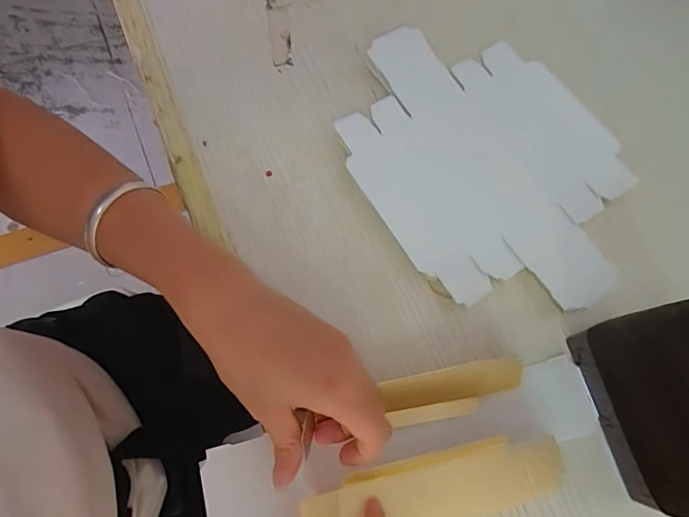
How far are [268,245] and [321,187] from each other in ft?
0.197

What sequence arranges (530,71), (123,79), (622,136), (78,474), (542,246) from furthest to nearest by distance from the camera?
(123,79) → (622,136) → (530,71) → (542,246) → (78,474)

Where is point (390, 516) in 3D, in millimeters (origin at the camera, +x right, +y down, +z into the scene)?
(25, 141, 253)

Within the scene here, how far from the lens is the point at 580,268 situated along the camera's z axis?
13.10 inches

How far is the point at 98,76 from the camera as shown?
44.65 inches

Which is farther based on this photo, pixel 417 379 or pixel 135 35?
pixel 135 35

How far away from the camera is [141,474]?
1.214 ft

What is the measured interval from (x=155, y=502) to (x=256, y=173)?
0.943ft

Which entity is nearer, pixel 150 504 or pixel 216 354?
pixel 216 354

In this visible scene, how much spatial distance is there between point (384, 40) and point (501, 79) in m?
0.100

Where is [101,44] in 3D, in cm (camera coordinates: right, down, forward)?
(-62.3, -55.1, 116.2)

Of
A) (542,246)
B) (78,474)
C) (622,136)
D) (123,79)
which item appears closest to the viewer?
(78,474)

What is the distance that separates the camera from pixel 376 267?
327 mm

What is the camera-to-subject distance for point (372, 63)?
14.24 inches

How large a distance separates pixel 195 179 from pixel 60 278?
33.24 inches

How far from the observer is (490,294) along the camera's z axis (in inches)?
12.79

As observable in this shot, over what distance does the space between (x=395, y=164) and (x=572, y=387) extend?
19.6 centimetres

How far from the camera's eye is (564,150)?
13.78 inches

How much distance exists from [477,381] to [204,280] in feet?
0.590

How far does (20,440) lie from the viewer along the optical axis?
0.234 meters

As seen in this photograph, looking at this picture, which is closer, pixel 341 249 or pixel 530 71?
pixel 341 249

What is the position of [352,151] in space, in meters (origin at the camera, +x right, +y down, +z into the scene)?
(0.006, -0.077, 0.334)

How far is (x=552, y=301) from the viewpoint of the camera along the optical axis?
0.326m
